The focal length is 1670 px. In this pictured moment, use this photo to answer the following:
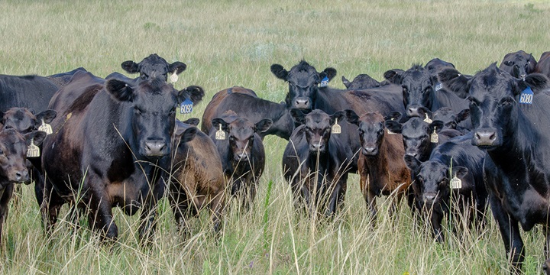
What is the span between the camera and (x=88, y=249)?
12.6m

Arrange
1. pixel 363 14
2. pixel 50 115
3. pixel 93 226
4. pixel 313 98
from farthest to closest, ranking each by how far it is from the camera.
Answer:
pixel 363 14
pixel 313 98
pixel 50 115
pixel 93 226

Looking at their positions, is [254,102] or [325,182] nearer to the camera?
[325,182]

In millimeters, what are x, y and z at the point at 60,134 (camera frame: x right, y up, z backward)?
(-1865, 23, -14539)

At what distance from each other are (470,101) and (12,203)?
517 cm

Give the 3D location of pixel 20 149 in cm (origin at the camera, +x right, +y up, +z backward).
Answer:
(-191, -9, -1254)

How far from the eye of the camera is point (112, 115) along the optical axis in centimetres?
1382

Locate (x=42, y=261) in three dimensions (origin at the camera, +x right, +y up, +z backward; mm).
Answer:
(-1636, -873, -11750)

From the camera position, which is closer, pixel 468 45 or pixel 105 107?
pixel 105 107

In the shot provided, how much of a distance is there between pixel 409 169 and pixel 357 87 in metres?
11.5

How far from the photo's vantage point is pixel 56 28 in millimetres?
45437

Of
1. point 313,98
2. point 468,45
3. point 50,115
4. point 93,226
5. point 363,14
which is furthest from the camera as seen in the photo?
point 363,14

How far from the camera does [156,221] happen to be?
1274cm

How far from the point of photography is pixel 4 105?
19484 mm

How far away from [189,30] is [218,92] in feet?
80.5

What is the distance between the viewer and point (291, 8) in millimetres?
65125

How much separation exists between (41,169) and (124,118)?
2647mm

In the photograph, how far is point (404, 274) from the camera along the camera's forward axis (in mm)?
10609

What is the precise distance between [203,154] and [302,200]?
93.2 inches

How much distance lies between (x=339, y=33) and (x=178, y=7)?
45.2 feet

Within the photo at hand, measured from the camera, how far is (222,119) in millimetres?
18359

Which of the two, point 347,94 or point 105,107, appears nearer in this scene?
point 105,107

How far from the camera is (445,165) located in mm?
15227
